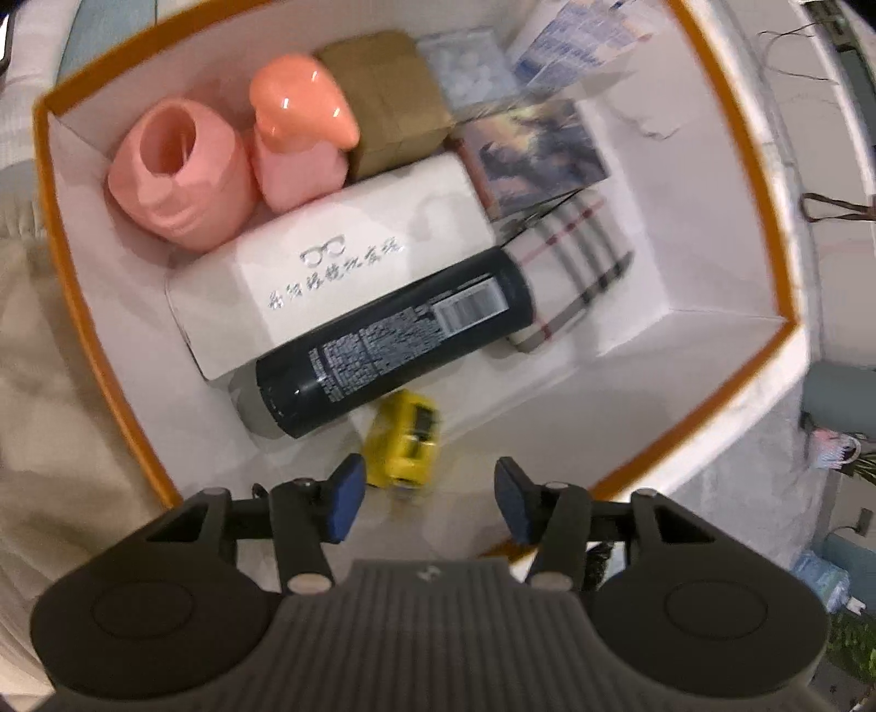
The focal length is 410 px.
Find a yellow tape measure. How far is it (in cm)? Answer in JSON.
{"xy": [408, 444], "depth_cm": 20.5}
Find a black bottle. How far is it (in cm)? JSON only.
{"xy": [395, 340], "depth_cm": 18.9}
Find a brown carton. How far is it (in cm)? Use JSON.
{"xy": [388, 104], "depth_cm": 15.8}
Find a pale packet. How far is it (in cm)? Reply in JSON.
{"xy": [470, 65], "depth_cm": 18.7}
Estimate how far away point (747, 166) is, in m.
0.156
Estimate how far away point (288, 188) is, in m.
0.171
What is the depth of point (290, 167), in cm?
15.8
